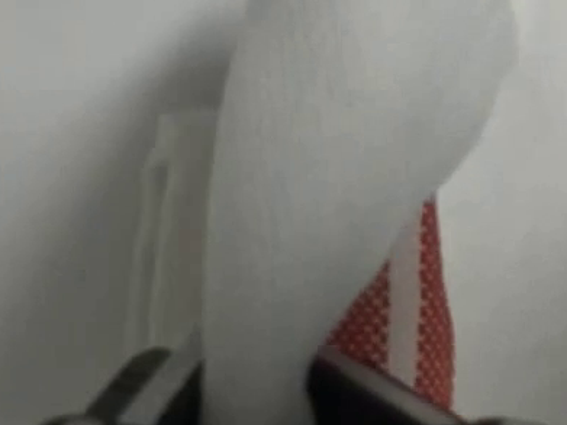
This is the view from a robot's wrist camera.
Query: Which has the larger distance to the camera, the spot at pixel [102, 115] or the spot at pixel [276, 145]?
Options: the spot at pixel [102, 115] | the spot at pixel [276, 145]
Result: the spot at pixel [102, 115]
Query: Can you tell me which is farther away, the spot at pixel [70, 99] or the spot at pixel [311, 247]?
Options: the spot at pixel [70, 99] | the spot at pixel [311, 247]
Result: the spot at pixel [70, 99]
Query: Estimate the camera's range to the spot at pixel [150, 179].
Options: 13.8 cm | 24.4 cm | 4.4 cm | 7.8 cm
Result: 24.4 cm
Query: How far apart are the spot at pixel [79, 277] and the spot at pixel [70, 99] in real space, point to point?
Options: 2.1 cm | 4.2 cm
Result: 4.2 cm
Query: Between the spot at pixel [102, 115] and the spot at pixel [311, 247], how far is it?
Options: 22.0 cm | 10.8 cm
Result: 10.8 cm
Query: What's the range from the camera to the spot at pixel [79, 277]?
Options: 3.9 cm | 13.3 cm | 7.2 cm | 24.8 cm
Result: 24.8 cm
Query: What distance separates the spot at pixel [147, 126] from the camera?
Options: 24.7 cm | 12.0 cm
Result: 24.7 cm
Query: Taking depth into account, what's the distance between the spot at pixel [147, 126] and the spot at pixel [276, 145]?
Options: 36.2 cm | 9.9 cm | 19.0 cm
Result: 9.9 cm
